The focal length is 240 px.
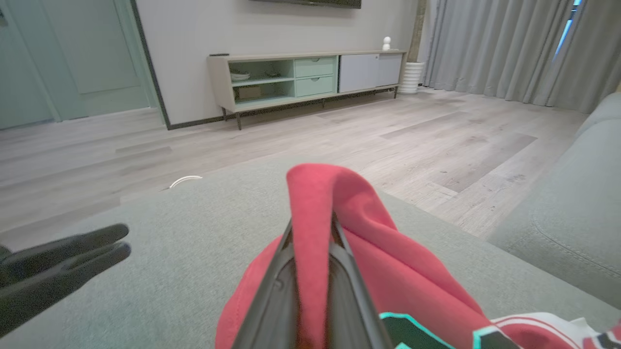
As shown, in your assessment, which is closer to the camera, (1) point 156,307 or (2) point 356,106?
(1) point 156,307

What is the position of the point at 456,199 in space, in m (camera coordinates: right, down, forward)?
(0.627, 0.025, 1.027)

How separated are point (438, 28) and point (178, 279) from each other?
4051mm

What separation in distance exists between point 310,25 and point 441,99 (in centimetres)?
168.3

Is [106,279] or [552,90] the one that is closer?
[106,279]

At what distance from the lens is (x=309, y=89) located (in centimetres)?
207.7

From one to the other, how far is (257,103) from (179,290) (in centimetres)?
187.7

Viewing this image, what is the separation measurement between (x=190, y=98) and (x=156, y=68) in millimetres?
291

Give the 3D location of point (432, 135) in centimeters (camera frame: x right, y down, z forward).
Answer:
(86.9, -42.0, 170.2)

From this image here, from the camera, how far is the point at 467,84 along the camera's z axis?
3039mm

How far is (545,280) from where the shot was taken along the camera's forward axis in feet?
0.819

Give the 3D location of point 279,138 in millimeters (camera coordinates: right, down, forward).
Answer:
(-227, -394, 1707)

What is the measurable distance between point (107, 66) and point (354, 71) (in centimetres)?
239.8

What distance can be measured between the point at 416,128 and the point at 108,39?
2933 millimetres

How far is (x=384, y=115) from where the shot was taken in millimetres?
2176

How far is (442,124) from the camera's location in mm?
1916

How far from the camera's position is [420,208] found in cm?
98.3

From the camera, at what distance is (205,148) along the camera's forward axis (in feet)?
5.130

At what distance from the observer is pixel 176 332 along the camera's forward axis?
200 millimetres

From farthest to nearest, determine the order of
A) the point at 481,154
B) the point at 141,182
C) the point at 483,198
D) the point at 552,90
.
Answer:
the point at 552,90 > the point at 481,154 > the point at 141,182 > the point at 483,198

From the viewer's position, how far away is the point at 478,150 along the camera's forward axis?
57.90 inches

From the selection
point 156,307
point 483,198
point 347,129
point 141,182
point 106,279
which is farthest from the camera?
point 347,129

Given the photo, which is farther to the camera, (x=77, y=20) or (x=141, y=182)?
(x=77, y=20)
